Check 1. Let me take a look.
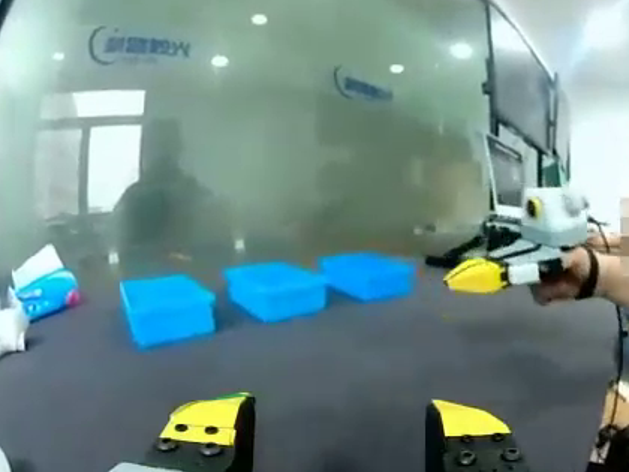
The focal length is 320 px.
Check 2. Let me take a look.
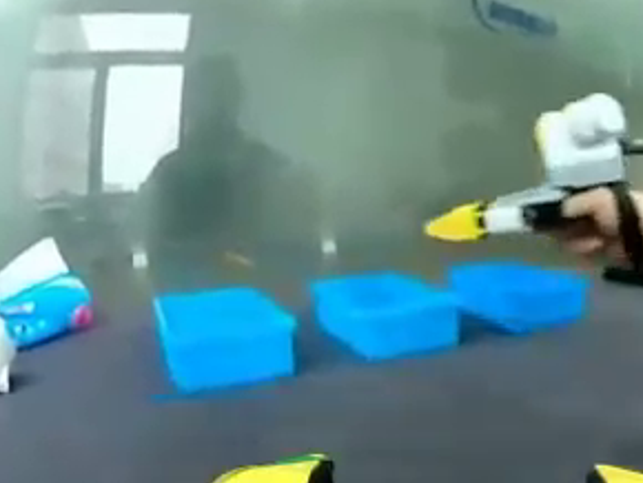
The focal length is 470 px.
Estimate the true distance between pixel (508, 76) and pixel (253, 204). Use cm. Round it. About 54 cm apart.
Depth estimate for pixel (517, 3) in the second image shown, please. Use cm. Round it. The camera is 81 cm from pixel (517, 3) in the second image shown.
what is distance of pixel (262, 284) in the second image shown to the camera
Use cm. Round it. 71 cm or so.
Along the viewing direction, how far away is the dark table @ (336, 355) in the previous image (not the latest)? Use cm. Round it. 34 cm.
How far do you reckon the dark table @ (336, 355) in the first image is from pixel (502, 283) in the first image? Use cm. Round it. Roughly 20 cm.
